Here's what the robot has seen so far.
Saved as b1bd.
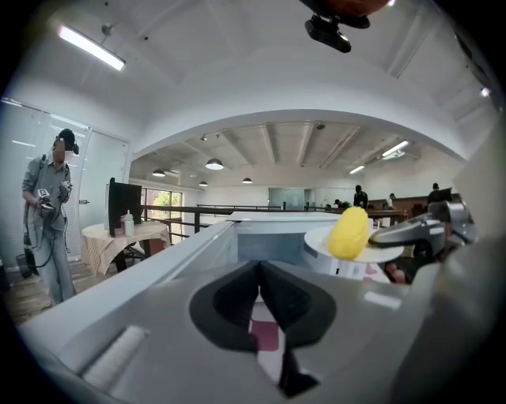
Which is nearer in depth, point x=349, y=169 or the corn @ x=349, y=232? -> the corn @ x=349, y=232
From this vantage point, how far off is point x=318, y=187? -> 4.65m
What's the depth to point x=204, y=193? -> 5.30m
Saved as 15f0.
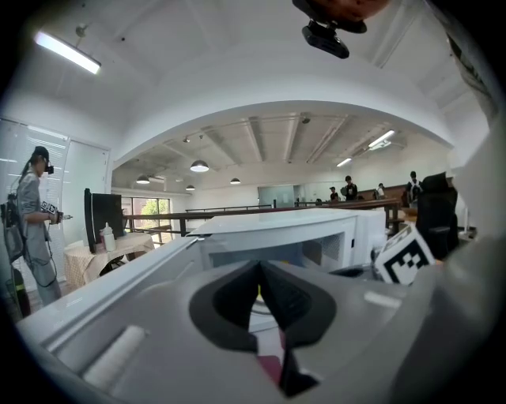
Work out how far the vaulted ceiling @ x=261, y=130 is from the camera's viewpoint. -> 3.35m
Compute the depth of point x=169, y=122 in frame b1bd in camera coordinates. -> 1.59m
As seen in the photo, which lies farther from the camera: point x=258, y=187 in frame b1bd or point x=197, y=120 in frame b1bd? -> point x=258, y=187 in frame b1bd
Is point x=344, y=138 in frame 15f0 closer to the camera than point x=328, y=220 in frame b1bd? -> no
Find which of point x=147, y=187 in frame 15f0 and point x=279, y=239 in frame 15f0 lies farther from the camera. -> point x=147, y=187 in frame 15f0
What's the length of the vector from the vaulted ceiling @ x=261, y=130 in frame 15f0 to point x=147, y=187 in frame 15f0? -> 4.65m
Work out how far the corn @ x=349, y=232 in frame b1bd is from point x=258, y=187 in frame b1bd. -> 4.79m
